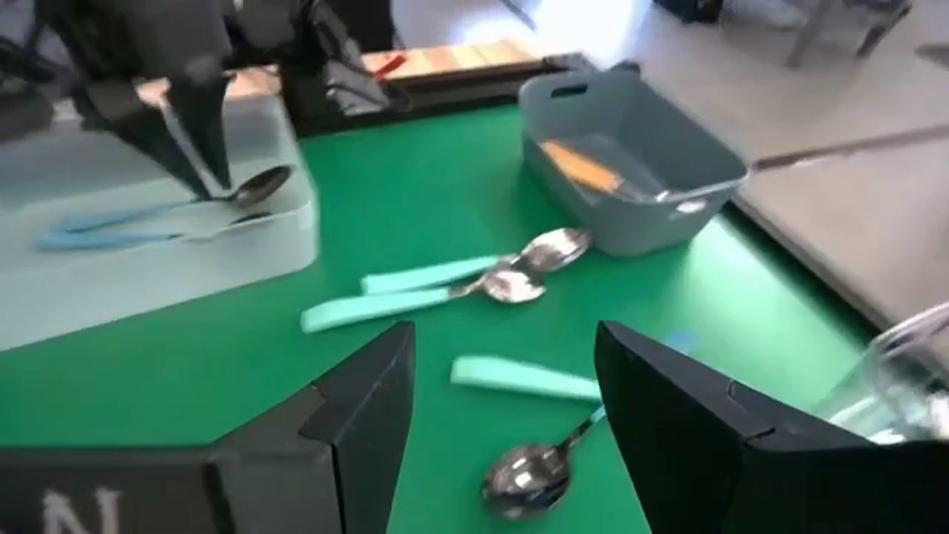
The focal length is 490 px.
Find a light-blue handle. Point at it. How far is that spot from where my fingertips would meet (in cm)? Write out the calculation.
Where the fingertips would meet: pixel (518, 345), depth ≈ 10.9 cm
Light-blue handle: pixel (341, 312), depth ≈ 35.5 cm
Ahead = object depth - fingertip depth = 35.5 - 10.9 = 24.6 cm
Right of the fingertips ≈ -10.6 cm
Down from the fingertips ≈ 1.8 cm
Total distance = √(ahead² + right² + down²) = √(24.6² + (-10.6)² + 1.8²) = 26.8 cm
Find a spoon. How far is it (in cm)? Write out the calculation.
Pixel: (506, 282)
Edge pixels: (306, 310), (534, 278)
Span in the image = √((534 - 306)² + (310 - 278)²) = 230 px
Actual span ≈ 18.0 cm
Depth = focal length × actual span / span in the image = 490 × 18.0 / 230 = 38.3 cm
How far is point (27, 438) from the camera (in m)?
0.29
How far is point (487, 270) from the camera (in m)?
0.40
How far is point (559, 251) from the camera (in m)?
0.41
